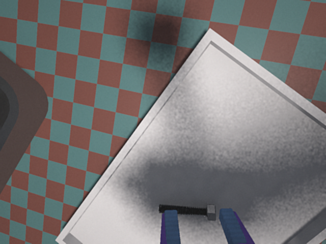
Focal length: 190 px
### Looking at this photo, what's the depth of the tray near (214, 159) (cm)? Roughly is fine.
13

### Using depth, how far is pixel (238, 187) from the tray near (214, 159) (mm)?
24

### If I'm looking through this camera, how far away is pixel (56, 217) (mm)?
163

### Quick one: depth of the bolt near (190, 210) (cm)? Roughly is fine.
13

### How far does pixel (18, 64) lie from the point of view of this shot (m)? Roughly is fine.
0.15

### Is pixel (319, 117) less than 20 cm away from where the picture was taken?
Yes

